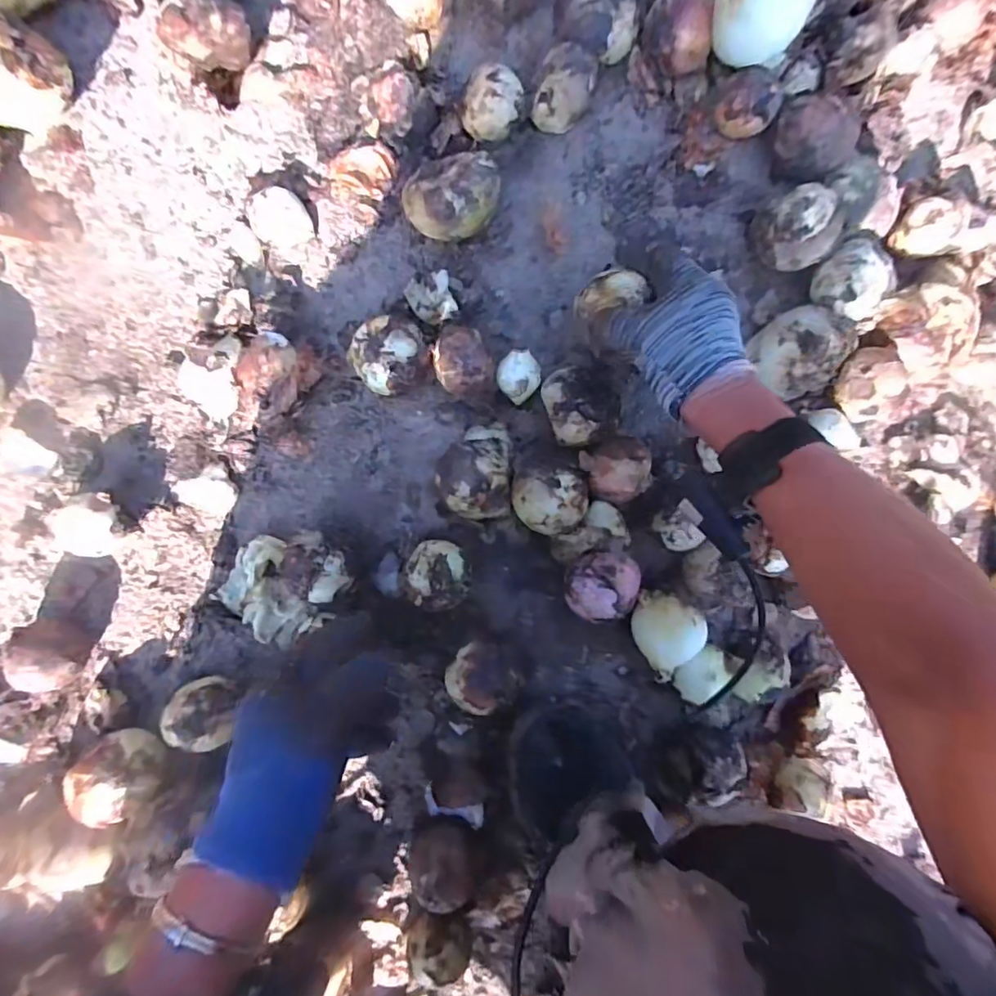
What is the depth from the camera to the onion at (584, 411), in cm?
44.6
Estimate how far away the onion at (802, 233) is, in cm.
46.3
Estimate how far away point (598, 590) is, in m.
0.43
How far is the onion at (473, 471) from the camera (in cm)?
43.9
